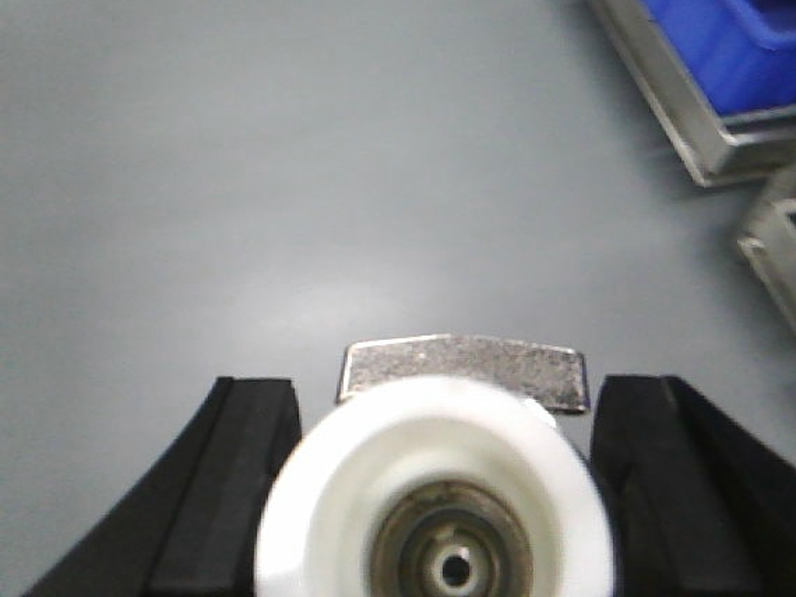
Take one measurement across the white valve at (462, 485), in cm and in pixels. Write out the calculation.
True size ≈ 4.6 cm
Opposite edges: (273, 485), (595, 485)
Apparent size = 595 - 273 = 322 px
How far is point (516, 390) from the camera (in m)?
0.16
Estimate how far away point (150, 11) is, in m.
1.73
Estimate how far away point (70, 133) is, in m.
1.52
